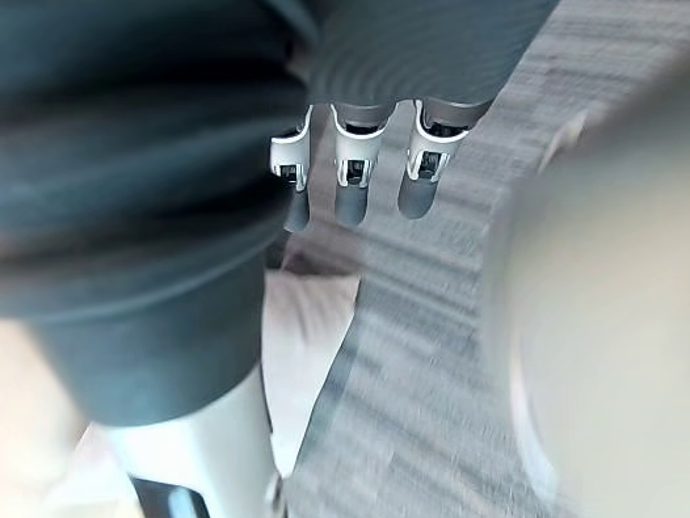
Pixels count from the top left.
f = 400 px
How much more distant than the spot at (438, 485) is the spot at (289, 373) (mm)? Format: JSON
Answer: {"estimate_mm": 99}
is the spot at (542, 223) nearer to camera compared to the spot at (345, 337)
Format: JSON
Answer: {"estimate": true}
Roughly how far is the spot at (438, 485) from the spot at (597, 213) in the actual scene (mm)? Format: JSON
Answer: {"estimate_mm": 646}
